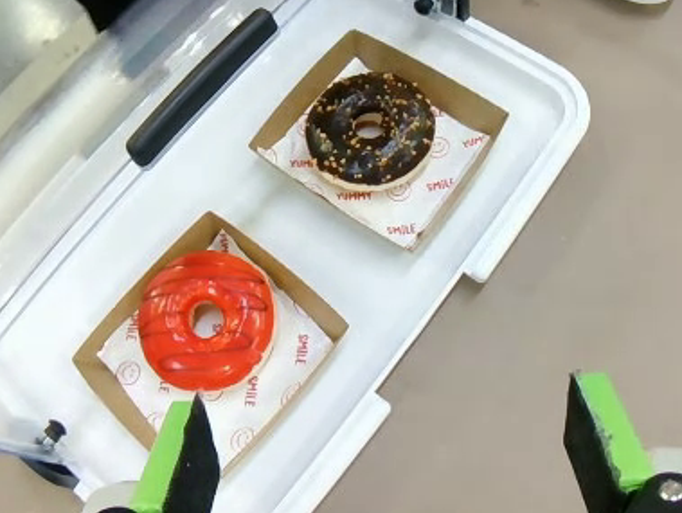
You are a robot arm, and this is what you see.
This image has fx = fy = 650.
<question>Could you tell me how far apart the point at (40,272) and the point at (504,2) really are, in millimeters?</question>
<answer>Around 433 mm.</answer>
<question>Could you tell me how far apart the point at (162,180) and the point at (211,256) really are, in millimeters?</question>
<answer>Around 99 mm.</answer>
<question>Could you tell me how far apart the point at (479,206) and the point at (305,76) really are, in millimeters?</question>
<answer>Around 161 mm.</answer>
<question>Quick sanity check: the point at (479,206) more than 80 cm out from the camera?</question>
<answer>no</answer>
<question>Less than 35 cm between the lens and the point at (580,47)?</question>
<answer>no</answer>
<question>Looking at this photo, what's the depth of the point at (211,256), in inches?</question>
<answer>Around 16.8 in.</answer>
